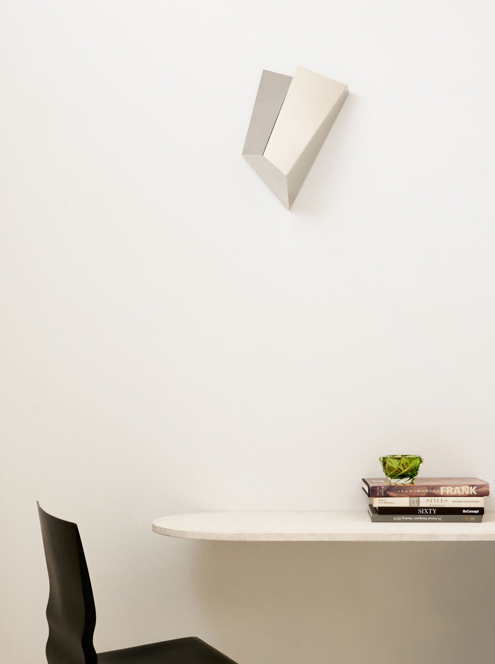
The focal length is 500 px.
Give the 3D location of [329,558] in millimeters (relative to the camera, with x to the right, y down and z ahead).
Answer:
(244, 671, 1475)

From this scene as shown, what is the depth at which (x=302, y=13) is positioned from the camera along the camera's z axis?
1521 millimetres

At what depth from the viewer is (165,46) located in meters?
1.55

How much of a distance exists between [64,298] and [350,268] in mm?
885

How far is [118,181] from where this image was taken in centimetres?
155

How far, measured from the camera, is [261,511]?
1466 mm

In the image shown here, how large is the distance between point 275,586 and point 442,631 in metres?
0.49

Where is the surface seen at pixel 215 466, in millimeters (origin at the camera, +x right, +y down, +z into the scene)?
(-94, 402, 1490)

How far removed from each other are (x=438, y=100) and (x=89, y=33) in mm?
1102

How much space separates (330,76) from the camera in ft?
4.95

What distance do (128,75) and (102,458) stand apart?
3.89ft

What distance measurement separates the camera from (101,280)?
1.54m

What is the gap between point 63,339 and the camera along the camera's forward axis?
5.04 feet

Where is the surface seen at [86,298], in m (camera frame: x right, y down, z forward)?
(-0.50, -0.10, 1.54)

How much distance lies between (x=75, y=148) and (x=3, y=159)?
0.77ft

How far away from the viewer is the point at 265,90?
58.6 inches

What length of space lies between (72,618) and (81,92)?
1.45 meters

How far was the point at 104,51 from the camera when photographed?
1556mm
